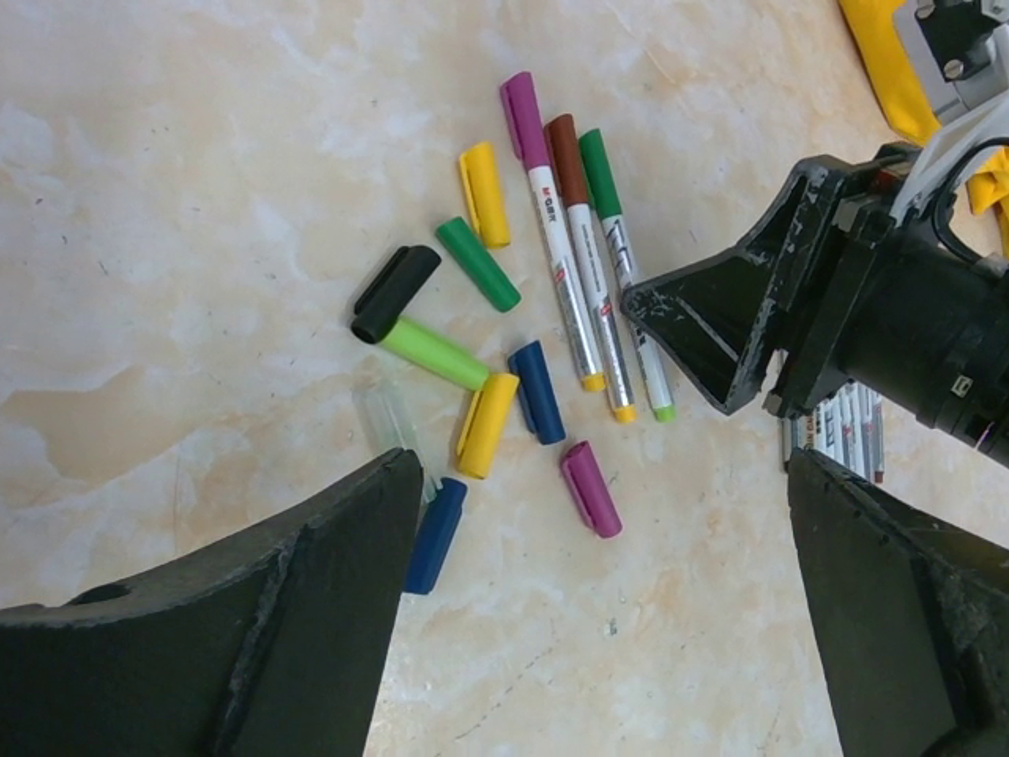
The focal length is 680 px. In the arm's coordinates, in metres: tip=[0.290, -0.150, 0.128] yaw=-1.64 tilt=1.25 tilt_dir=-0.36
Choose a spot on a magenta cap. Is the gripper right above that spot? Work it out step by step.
Magenta cap: at (579, 466)
Spot straight below the gripper: (383, 503)
Gap right in the picture ≈ 0.080 m
Gap up in the picture ≈ 0.020 m
Picture right, in the arm's axes = (cos(yaw), sin(yaw)) = (cos(-1.64), sin(-1.64)) = (-0.069, -0.998)
Picture up, in the arm's axes = (-sin(yaw), cos(yaw)) = (0.998, -0.069)
Move = gap right · picture right + gap up · picture up = 0.080 · (-0.069, -0.998) + 0.020 · (0.998, -0.069) = (0.014, -0.081) m
New position = tip + move = (0.290, -0.150) + (0.014, -0.081) = (0.304, -0.231) m
Distance to move = √(0.014² + (-0.081)²) = 0.082 m
Lined up (within 0.02 m)? 0.082 ≥ 0.02, so no
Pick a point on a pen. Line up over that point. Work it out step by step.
Pen: at (519, 87)
Spot straight below the gripper: (383, 503)
Gap right in the picture ≈ 0.036 m
Gap up in the picture ≈ 0.175 m
Picture right, in the arm's axes = (cos(yaw), sin(yaw)) = (cos(-1.64), sin(-1.64)) = (-0.069, -0.998)
Picture up, in the arm's axes = (-sin(yaw), cos(yaw)) = (0.998, -0.069)
Move = gap right · picture right + gap up · picture up = 0.036 · (-0.069, -0.998) + 0.175 · (0.998, -0.069) = (0.172, -0.048) m
New position = tip + move = (0.290, -0.150) + (0.172, -0.048) = (0.462, -0.198) m
Distance to move = √(0.172² + (-0.048)²) = 0.179 m
Lined up before moving (within 0.02 m)? 0.179 ≥ 0.02, so no
